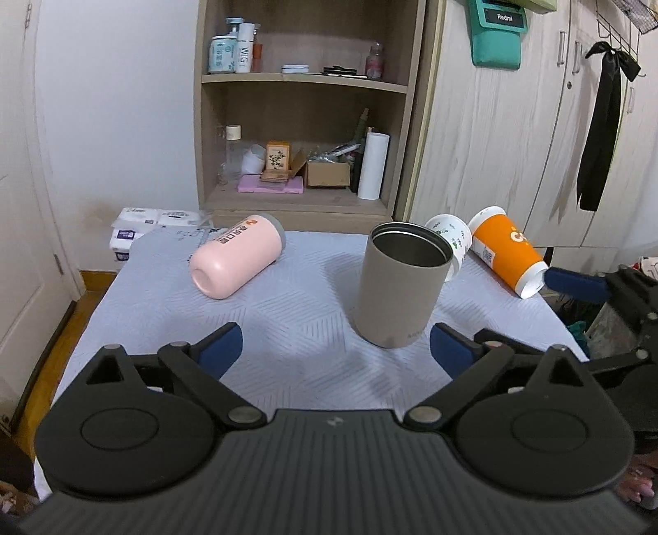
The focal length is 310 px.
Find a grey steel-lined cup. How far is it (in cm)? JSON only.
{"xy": [387, 303], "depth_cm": 25.3}
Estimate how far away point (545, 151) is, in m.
0.635
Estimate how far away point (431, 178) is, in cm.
66.1
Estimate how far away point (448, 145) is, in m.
0.619
